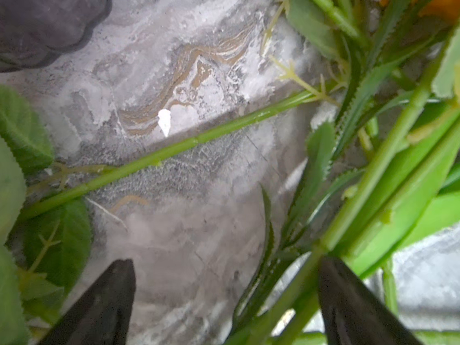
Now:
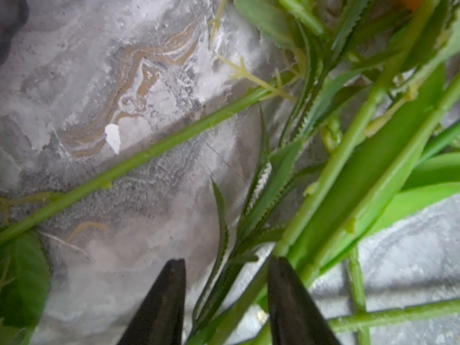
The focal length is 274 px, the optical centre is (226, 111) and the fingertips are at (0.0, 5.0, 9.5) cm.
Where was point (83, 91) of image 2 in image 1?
[144, 78]
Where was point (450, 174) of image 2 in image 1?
out of view
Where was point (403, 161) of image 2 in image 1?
[442, 154]
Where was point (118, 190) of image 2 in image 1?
[162, 170]
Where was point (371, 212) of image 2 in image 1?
[408, 212]
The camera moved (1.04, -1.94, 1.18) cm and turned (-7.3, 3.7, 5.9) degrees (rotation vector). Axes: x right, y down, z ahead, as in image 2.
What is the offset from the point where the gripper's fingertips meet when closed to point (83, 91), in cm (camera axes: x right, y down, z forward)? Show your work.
Match in image 1: (144, 78)
Lens distortion: small
Without the rotation = (144, 78) rotated by (7.3, -3.7, -5.9) degrees = (117, 51)
Shift in y = 51 - 91 = -40 px
Pixels from centre = 51 - 111 = -60 px
Depth = (focal length * move down - pixels from centre * move ahead) / shift = (274 * (-1.94) - (-60) * 1.18) / (-40) = (-531.56 - (-70.8)) / (-40) = -460.76 / (-40) = 11.5 cm
Right of the camera = (x - centre x) * depth / focal length = (83 - 226) * 11.5 / 274 = -6.0 cm
Down from the camera = (y - centre y) * depth / focal length = (91 - 111) * 11.5 / 274 = -0.8 cm
From the fingertips = (right, down, depth) - fingertips = (-6.0, -0.8, 11.5) - (0.0, 5.0, 9.5) = (-6.0, -5.8, 2.0) cm
Would the fingertips close on that exact spot? no
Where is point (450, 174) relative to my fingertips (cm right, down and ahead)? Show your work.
Match in image 1: out of view, so can't triangulate
Estimated depth ~ 10.0 cm
Right of the camera ~ 8.2 cm
Down from the camera ~ 2.1 cm
From the fingertips = (right, down, depth) - fingertips = (8.2, 2.1, 10.0) - (0.0, 5.0, 9.5) = (8.2, -2.9, 0.5) cm
Would the fingertips close on that exact spot? no
